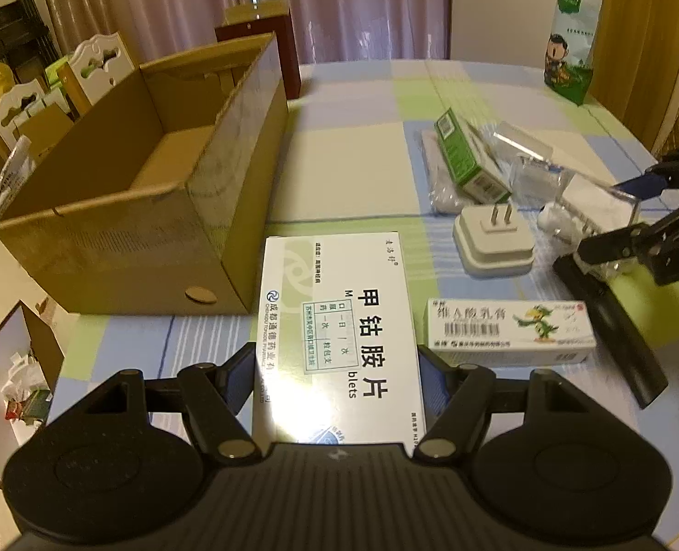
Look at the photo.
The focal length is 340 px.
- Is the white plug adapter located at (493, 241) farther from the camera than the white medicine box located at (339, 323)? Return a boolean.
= True
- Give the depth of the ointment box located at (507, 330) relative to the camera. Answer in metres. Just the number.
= 0.203
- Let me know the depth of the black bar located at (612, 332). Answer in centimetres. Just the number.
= 20.4
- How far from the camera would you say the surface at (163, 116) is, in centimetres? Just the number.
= 43.8
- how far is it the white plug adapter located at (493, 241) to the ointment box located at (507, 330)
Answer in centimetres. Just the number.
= 8.0
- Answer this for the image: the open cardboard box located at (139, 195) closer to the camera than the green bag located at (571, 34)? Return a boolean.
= True
